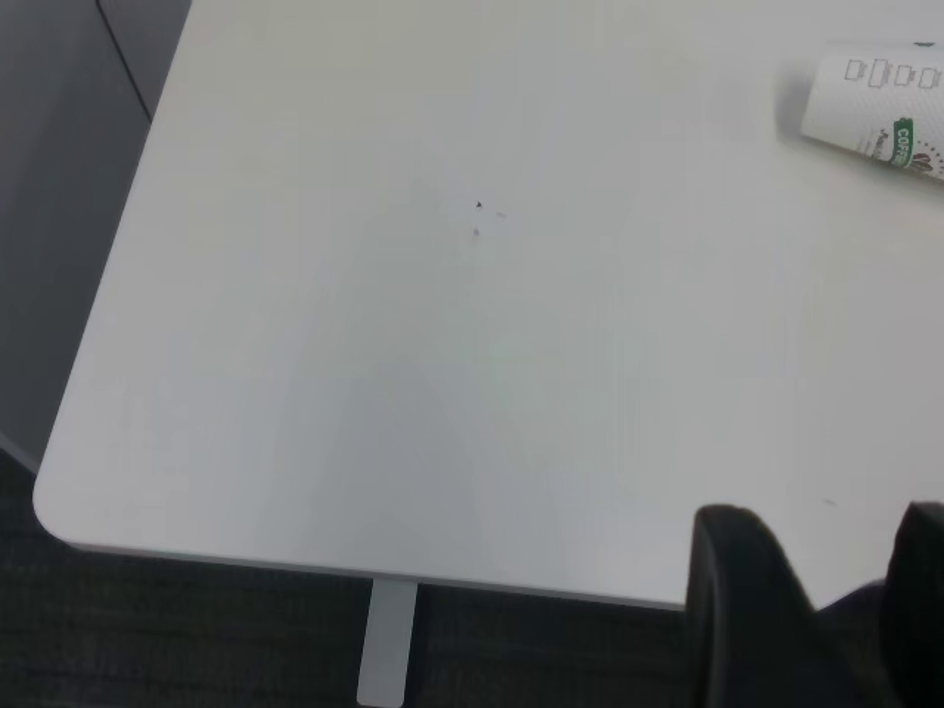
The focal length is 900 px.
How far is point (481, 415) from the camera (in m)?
0.492
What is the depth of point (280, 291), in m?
0.527
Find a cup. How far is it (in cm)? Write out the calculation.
Position in the image: (885, 118)
Edge pixels: (871, 44), (871, 158)
Size in pixels = 158 - 44 = 114 px
True size ≈ 6.6 cm
Depth = focal length * true size / size in pixels = 900 * 6.6 / 114 = 52.1 cm
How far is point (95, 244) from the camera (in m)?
1.089
